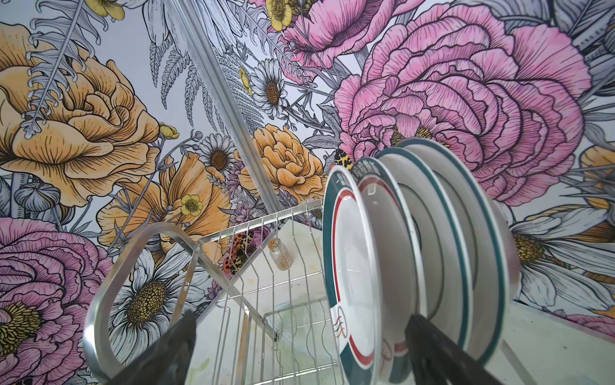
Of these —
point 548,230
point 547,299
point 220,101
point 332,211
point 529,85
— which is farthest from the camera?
point 220,101

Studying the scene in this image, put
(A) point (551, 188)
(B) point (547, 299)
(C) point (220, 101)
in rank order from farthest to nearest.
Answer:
1. (C) point (220, 101)
2. (B) point (547, 299)
3. (A) point (551, 188)

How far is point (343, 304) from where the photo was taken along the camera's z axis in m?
0.221

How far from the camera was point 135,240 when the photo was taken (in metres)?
0.225

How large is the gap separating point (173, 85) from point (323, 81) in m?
0.348

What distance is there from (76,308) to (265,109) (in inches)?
22.09

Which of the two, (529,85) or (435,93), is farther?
(435,93)

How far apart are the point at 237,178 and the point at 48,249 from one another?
40.7 cm

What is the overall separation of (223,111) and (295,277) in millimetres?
470

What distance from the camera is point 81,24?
1.218 feet

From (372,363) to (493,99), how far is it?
1.082ft

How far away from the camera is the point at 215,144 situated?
0.592 m

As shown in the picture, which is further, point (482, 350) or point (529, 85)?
point (529, 85)

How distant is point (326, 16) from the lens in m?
0.335

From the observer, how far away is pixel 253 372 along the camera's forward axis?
18.80 inches

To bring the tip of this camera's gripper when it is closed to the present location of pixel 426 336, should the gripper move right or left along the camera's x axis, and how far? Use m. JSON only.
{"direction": "right", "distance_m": 0.045}

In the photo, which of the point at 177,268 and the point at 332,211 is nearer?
the point at 332,211

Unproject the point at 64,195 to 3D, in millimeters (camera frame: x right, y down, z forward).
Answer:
(-434, -11, 393)

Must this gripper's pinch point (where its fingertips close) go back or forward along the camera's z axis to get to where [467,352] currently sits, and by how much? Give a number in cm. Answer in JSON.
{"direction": "forward", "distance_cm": 2.8}

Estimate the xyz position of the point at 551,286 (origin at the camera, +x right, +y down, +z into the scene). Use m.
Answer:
(0.441, 0.138, 0.380)

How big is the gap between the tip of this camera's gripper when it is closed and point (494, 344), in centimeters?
10.9

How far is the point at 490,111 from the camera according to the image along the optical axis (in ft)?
0.945

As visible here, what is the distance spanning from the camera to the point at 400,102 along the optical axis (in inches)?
13.69

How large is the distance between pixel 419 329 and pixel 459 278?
0.056 meters

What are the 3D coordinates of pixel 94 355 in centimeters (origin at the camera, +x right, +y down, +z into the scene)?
(-15.4, 10.6, 16.0)

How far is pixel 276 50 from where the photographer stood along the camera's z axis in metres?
0.421

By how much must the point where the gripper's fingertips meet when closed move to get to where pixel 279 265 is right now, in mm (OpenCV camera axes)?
(-67, 124, 534)
